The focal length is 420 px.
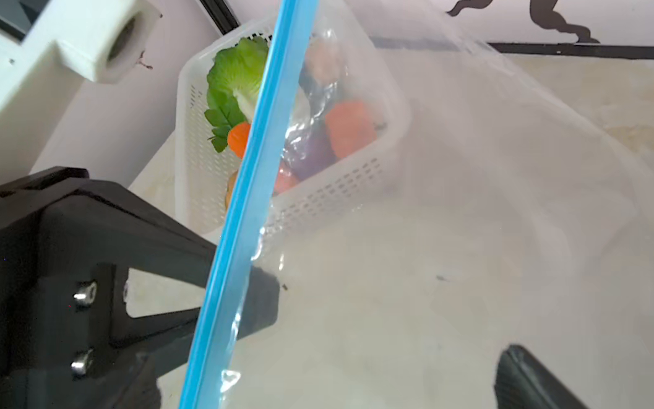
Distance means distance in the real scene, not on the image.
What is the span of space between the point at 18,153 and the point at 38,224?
1.19 inches

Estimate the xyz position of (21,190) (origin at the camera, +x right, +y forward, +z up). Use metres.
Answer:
(-0.106, 0.145, 0.005)

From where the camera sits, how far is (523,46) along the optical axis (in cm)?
52.5

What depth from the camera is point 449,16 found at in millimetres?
563

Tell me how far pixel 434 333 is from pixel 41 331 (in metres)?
0.320

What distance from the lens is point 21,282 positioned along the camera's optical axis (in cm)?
12.5

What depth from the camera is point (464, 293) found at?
394 mm

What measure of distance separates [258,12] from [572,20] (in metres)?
0.542

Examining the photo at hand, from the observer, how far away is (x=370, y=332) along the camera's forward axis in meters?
0.413

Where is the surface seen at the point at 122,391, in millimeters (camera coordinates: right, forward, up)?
(-39, 87, -33)

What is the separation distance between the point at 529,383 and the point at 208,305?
88 mm

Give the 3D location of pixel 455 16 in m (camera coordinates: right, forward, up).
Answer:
(0.184, 0.561, 0.252)

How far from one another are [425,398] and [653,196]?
0.840ft

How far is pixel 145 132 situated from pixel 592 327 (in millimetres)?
722

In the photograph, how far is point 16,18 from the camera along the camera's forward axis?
11.6 cm

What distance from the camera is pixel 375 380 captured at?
0.391 meters

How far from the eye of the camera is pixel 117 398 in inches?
3.33

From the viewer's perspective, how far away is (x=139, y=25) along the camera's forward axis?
0.446 ft

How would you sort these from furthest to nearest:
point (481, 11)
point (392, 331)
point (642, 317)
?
point (481, 11)
point (392, 331)
point (642, 317)

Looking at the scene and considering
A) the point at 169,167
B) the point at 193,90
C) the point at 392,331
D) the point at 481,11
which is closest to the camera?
the point at 392,331

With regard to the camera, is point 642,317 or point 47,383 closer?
point 47,383

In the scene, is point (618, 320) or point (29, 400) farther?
point (618, 320)
